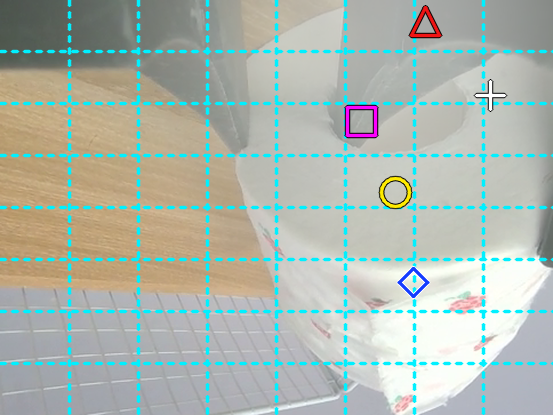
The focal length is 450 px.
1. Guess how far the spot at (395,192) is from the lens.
10.9 cm
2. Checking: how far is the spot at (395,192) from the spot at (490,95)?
3.9 cm
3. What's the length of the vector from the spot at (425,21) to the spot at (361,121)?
6.1 cm
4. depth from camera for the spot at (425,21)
4.8 cm
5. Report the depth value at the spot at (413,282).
10.2 cm
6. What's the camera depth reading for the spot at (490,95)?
11.9 cm
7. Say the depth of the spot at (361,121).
10.9 cm
